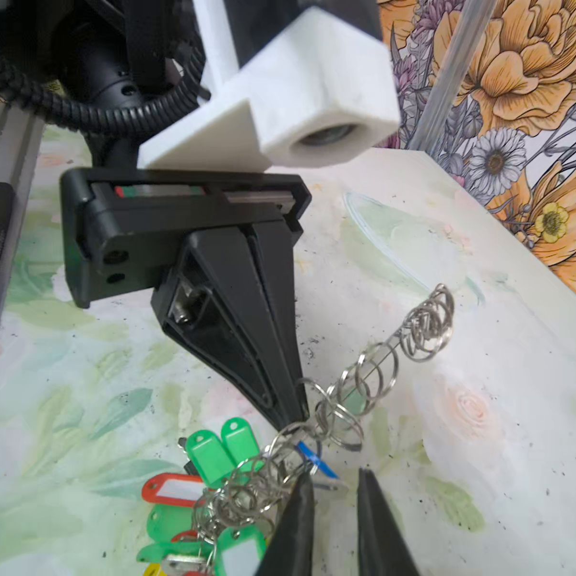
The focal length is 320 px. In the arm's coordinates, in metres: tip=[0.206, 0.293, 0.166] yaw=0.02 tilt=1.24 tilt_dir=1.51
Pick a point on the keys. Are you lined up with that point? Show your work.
Keys: pixel (316, 460)
Where the gripper would land if lowered straight down: (272, 569)
Offset right in the image ≈ 0.001 m
Offset up in the image ≈ 0.019 m
Image right, in the arm's axes = (cos(yaw), sin(yaw)) = (cos(0.02), sin(0.02)) = (1.000, 0.020)
Image up, in the arm's axes = (-sin(yaw), cos(yaw)) = (-0.020, 1.000)
Move = offset right * image right + offset up * image up = 0.001 * (1.000, 0.020) + 0.019 * (-0.020, 1.000) = (0.001, 0.019) m
Goal = tip + move = (0.206, 0.293) + (0.001, 0.019) = (0.207, 0.312) m
Length of the move = sqrt(0.001^2 + 0.019^2) = 0.019 m
Lined up (within 0.02 m)? 0.019 < 0.02, so yes
